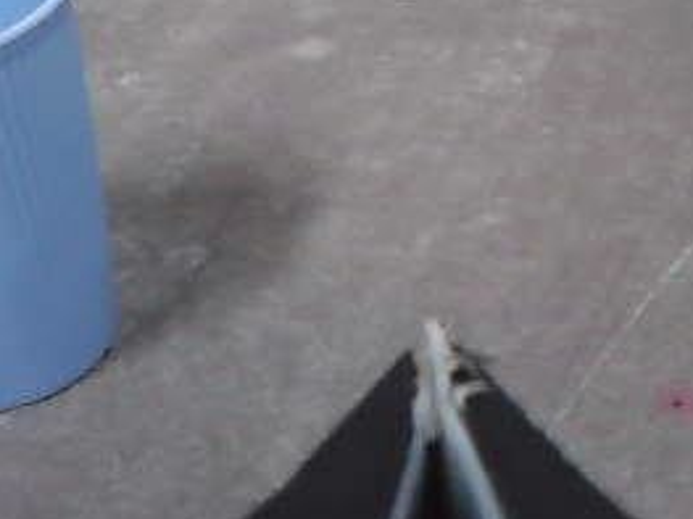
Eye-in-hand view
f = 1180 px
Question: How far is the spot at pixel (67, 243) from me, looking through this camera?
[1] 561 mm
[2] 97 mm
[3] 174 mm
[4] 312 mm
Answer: [4]

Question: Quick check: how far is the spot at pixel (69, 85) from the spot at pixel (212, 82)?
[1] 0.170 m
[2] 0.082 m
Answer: [1]

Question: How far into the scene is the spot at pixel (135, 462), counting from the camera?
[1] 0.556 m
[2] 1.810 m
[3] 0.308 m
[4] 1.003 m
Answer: [3]

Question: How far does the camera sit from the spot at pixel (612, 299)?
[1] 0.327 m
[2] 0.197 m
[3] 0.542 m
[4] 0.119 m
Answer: [1]

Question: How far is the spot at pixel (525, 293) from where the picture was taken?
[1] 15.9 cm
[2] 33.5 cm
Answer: [2]

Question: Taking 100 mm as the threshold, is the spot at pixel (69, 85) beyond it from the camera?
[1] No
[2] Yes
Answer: [2]

